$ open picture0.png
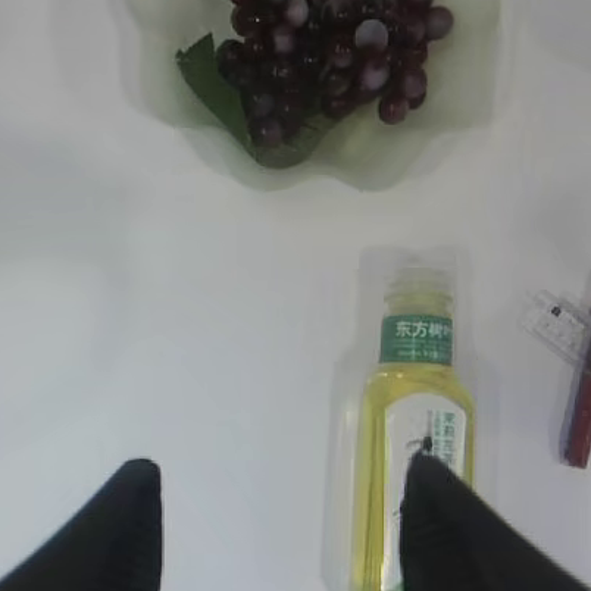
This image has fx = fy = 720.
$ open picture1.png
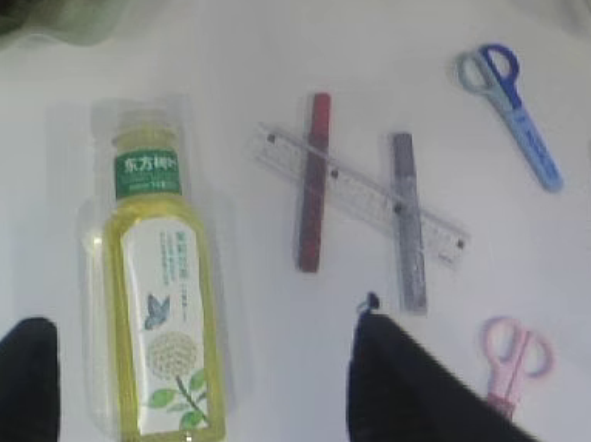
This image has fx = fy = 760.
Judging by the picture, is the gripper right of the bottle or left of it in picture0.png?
left
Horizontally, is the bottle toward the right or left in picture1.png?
left
